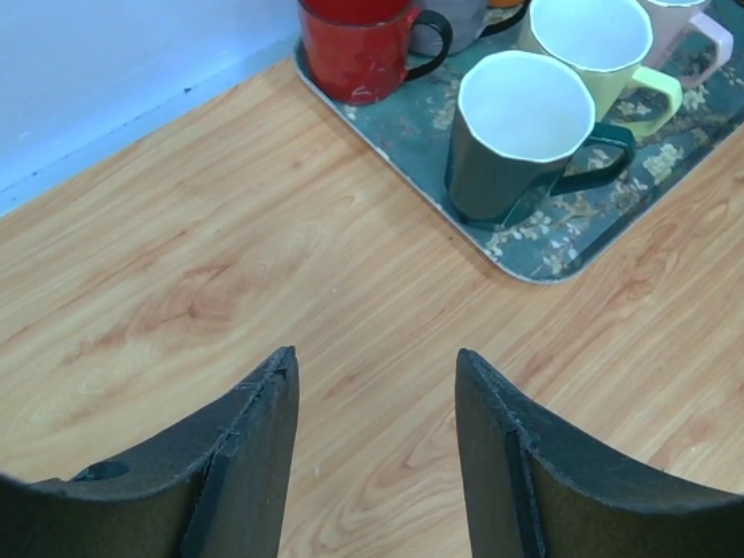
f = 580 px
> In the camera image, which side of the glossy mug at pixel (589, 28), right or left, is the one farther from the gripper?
right
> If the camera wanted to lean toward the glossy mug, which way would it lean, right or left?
right
